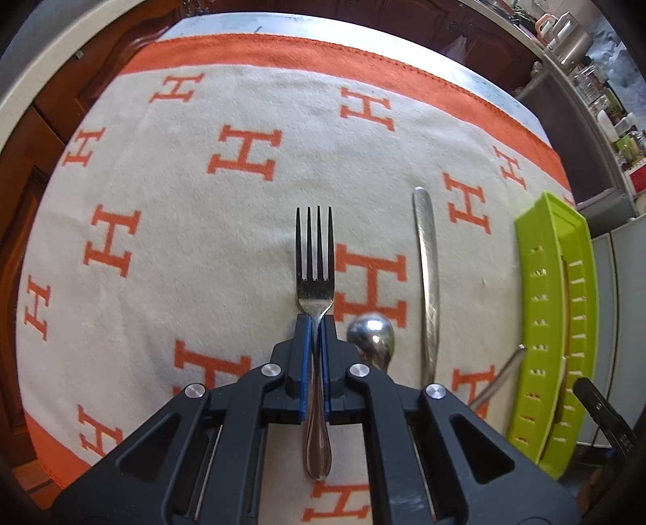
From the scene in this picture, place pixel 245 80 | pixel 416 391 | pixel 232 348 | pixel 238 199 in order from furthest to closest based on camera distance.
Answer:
pixel 245 80, pixel 238 199, pixel 232 348, pixel 416 391

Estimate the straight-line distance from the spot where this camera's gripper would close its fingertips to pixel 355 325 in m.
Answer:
0.023

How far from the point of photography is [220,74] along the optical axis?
0.564 feet

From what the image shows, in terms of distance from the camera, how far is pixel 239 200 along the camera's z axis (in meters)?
0.144

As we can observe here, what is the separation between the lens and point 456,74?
247mm

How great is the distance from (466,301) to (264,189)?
0.510ft

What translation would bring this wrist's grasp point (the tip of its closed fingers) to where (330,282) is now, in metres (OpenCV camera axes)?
(0.008, -0.019, 0.005)

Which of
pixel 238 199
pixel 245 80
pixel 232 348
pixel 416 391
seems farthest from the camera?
pixel 245 80

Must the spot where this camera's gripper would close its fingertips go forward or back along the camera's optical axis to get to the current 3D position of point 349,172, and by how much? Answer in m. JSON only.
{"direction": "forward", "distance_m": 0.030}

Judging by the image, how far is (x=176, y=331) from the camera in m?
0.119

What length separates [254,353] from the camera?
12.3 cm

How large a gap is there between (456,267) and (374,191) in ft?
0.256

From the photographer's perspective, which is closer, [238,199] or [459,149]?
[238,199]

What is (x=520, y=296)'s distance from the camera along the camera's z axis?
160 millimetres

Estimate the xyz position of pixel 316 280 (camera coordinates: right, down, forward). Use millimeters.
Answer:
(0, 14, 135)

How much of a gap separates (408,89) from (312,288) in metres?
0.222

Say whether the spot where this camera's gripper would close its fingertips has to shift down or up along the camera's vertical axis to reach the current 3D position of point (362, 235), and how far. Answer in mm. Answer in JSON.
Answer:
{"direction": "up", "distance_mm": 46}

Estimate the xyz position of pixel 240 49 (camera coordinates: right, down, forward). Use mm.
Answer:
(-80, -216, 187)

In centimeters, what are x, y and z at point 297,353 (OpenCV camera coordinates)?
(-0.7, 3.8, 9.1)

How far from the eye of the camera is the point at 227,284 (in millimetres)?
131

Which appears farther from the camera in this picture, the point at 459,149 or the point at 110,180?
the point at 459,149

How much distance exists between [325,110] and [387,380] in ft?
0.610

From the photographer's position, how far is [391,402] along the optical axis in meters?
0.064

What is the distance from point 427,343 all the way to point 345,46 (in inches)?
11.89

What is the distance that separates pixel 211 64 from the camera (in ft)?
0.575

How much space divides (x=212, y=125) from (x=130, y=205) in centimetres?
8.3

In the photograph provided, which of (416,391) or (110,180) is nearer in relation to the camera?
(416,391)
